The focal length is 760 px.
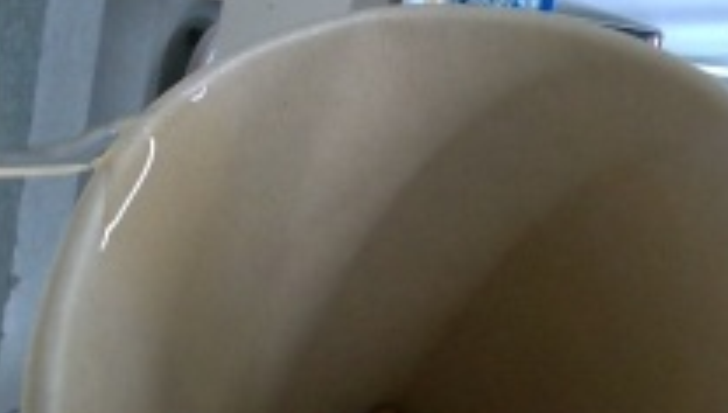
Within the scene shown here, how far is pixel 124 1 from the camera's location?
173.4cm

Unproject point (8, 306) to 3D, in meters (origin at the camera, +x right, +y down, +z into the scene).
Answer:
(-0.704, 0.199, 1.486)

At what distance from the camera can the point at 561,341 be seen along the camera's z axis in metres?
0.12

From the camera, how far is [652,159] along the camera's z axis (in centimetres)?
9.0

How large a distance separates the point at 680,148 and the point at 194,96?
5.4cm

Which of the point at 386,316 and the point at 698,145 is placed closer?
the point at 698,145

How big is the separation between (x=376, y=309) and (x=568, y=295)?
0.03m

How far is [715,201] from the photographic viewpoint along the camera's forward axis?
8.5 centimetres

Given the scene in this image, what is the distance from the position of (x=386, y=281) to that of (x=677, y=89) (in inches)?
2.08

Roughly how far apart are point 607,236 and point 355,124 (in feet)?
0.12

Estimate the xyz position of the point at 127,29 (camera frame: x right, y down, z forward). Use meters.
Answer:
(-0.541, -0.401, 1.773)

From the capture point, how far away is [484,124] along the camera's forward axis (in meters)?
0.10

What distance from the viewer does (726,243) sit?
0.279 ft

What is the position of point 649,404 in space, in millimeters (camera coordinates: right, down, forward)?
(38, 27, 100)

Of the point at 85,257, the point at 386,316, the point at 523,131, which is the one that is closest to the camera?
the point at 85,257

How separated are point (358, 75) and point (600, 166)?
0.104ft

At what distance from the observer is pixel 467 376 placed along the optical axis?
0.14 metres

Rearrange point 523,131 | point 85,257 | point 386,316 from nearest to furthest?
point 85,257
point 523,131
point 386,316

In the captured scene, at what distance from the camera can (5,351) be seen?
1.49 m

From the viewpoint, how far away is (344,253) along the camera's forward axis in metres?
0.11

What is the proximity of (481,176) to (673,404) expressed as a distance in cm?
3.8

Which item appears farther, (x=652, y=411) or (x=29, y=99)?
(x=29, y=99)
